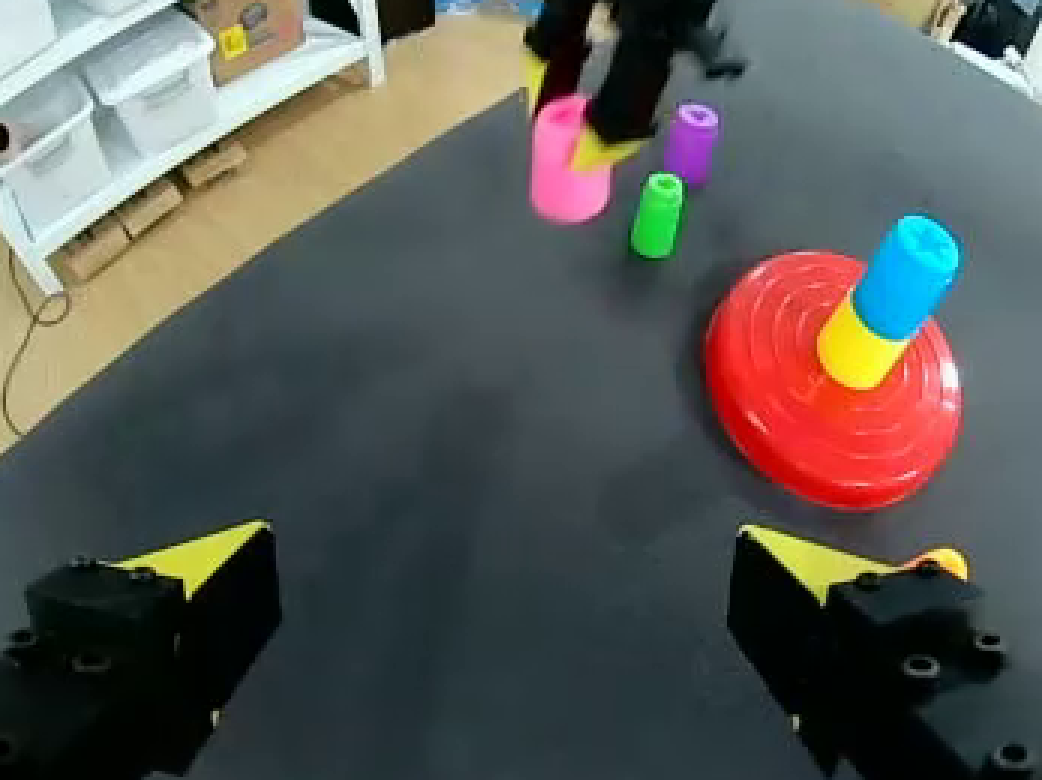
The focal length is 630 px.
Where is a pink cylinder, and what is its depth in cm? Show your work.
Location: (569, 199)
Endpoints: (569, 97), (569, 223)
Size in the image = 223 - 97 = 126 px
Physical size: about 6.5 cm
Distance = focal length * physical size / size in the image = 630 * 6.5 / 126 = 32.5 cm
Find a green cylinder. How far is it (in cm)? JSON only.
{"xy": [662, 202], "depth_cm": 37.8}
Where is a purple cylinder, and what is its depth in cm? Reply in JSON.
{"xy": [695, 124], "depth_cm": 42.1}
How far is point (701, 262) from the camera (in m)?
0.412
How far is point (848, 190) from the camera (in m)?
0.465
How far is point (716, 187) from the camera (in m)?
0.459
